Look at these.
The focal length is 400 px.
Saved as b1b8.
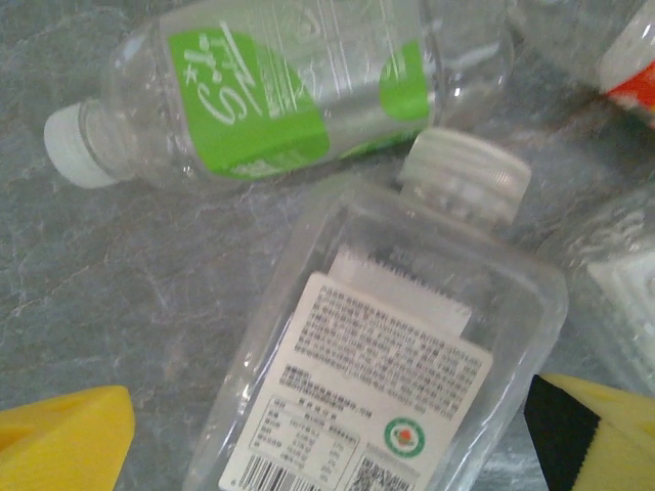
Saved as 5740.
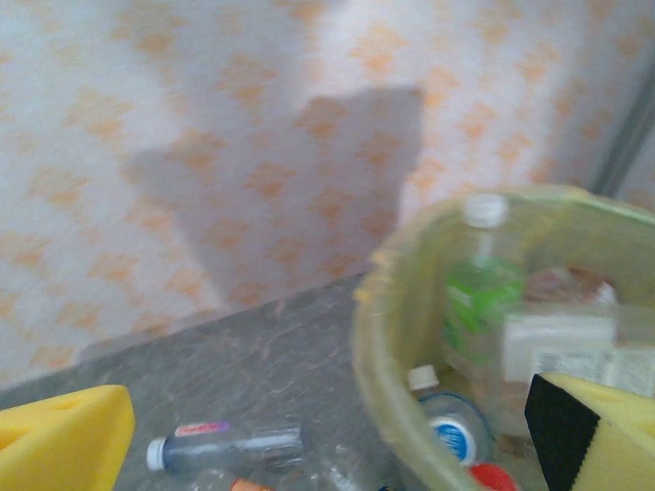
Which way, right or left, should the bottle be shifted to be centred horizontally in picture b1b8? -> right
